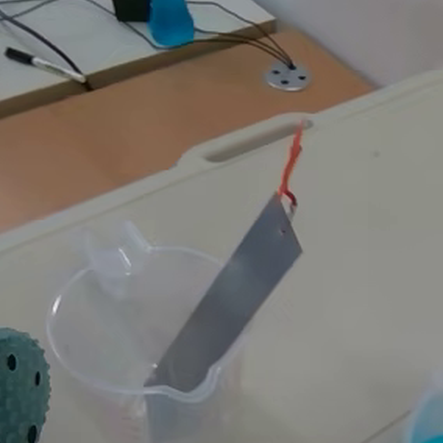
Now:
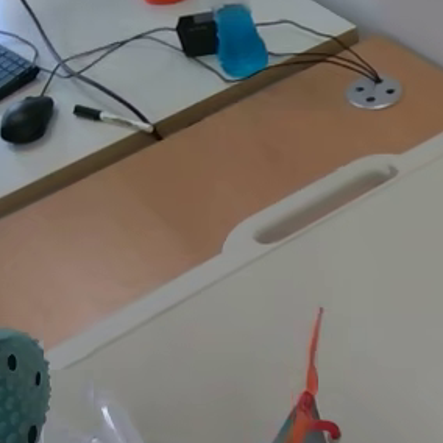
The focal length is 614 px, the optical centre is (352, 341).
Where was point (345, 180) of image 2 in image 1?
[273, 126]
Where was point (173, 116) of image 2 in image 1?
[104, 71]
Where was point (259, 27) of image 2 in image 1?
[189, 4]
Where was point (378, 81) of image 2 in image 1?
[292, 68]
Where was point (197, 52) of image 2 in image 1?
[128, 17]
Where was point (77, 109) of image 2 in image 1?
[8, 52]
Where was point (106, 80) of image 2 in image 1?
[39, 28]
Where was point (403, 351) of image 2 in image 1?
[312, 239]
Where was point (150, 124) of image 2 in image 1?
[82, 74]
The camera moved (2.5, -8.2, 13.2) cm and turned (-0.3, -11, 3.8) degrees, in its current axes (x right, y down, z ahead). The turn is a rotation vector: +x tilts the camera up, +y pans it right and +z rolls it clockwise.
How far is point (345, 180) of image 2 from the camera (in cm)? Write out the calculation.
In image 1: (273, 126)
Lens distortion: small
Corrected for the turn = (273, 126) rotated by (0.3, 11, -3.8) degrees = (377, 126)
Parallax in y = 126 - 180 = -54 px
Pixels from centre = 126 - 341 = -215 px
Depth = (focal length × move down - pixels from centre × move ahead) / parallax = (614 × (-8.2) - (-215) × 13.2) / (-54) = (-5034.8 - (-2838)) / (-54) = -2196.8 / (-54) = 40.7 cm
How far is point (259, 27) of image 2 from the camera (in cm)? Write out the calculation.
In image 1: (189, 4)
Lens distortion: too large to triangulate
Depth by eye ≈ 91.5 cm
